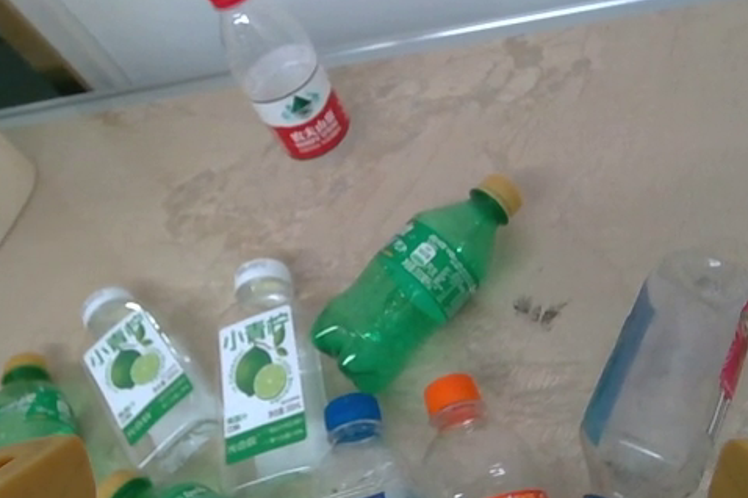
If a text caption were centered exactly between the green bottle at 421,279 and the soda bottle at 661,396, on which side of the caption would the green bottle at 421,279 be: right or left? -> left
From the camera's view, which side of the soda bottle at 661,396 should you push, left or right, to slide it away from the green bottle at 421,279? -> left
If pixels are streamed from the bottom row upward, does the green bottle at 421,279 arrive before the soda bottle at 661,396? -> no
